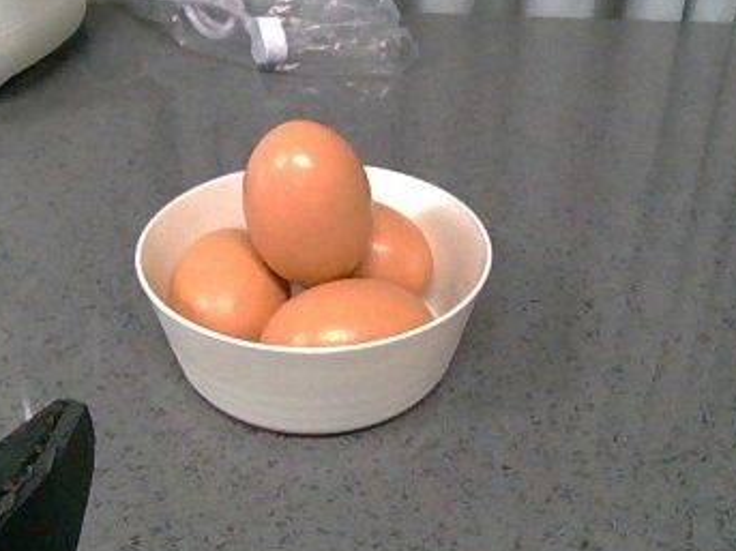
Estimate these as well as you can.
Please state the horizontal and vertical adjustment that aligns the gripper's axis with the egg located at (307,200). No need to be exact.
The in-plane displacement from the gripper axis to the egg located at (307,200) amounts to 2 cm left and 5 cm down.
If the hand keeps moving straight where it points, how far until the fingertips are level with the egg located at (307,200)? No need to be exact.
Roughly 16 cm.
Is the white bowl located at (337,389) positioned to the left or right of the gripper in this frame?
Confirmed: left.
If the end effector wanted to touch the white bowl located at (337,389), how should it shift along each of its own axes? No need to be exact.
The gripper should go 1 cm left, 10 cm down and 12 cm forward.
